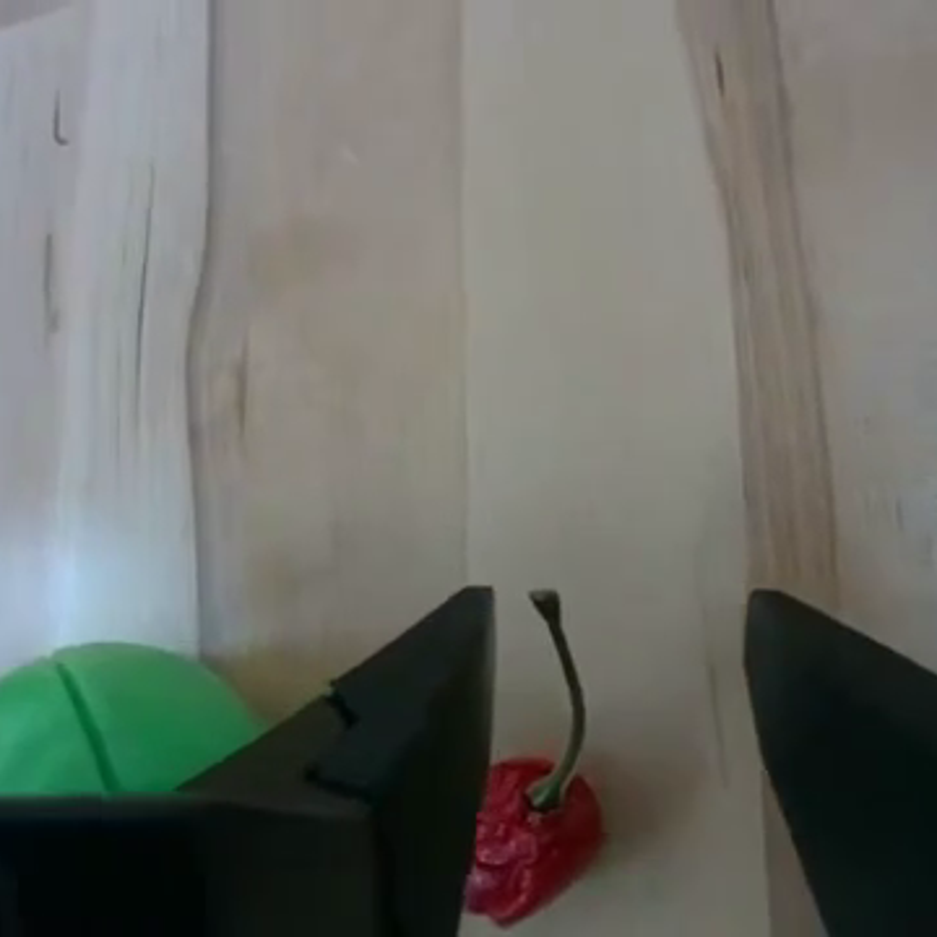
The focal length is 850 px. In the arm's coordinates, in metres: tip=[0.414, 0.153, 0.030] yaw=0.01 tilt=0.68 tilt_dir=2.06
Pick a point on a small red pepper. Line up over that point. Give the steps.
Small red pepper: pixel (537, 813)
Going straight down, the gripper lands at: (661, 632)
Error right in the picture ~ -0.017 m
Error up in the picture ~ -0.026 m
Picture right, in the arm's axes = (cos(yaw), sin(yaw)) = (cos(0.01), sin(0.01)) = (1.000, 0.010)
Picture up, in the arm's axes = (-sin(yaw), cos(yaw)) = (-0.010, 1.000)
Move = error right * picture right + error up * picture up = -0.017 * (1.000, 0.010) + (-0.026) * (-0.010, 1.000) = (-0.017, -0.026) m
Target = tip + move = (0.414, 0.153) + (-0.017, -0.026) = (0.397, 0.127) m
Distance to move = sqrt((-0.017)**2 + (-0.026)**2) = 0.031 m
Already lined up (within 0.02 m)? 0.031 >= 0.02, so no
